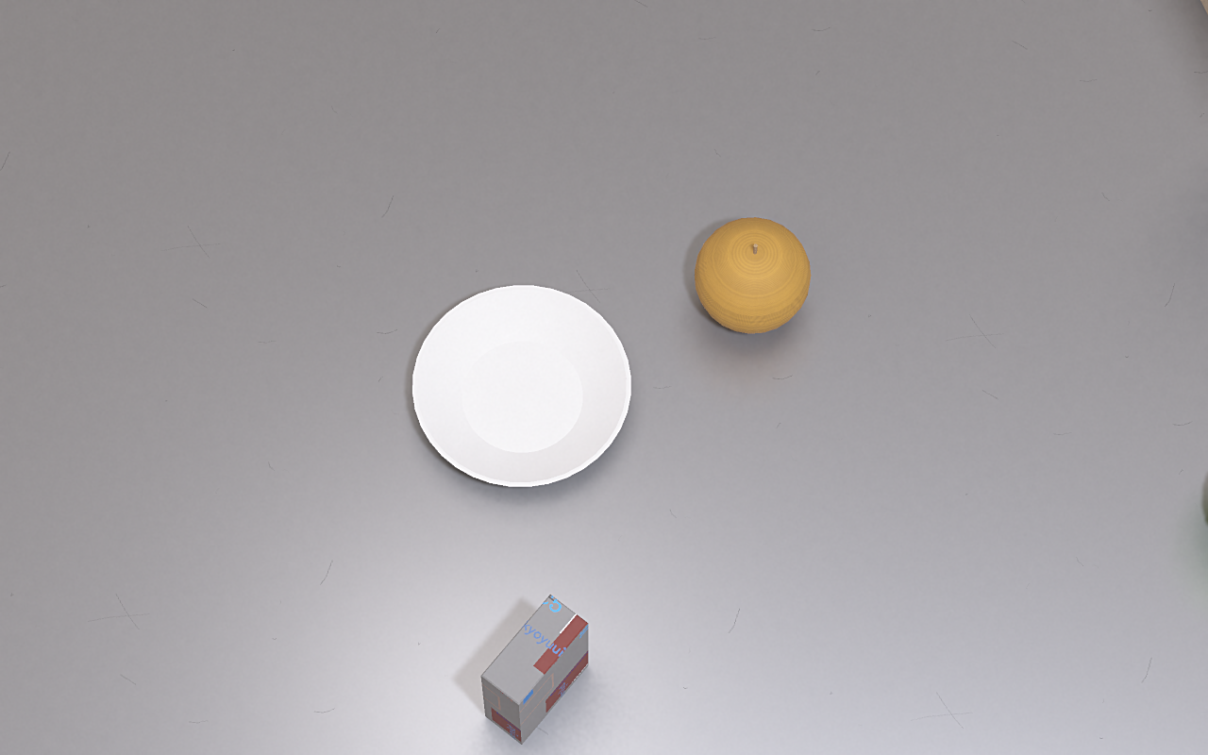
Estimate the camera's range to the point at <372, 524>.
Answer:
2.06 metres.
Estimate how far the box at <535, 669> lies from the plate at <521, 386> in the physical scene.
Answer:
0.23 metres.
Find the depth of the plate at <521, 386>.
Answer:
2.10 metres.
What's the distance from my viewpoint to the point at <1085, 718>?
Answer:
2.01 metres.
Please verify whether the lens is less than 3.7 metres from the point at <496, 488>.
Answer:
Yes.
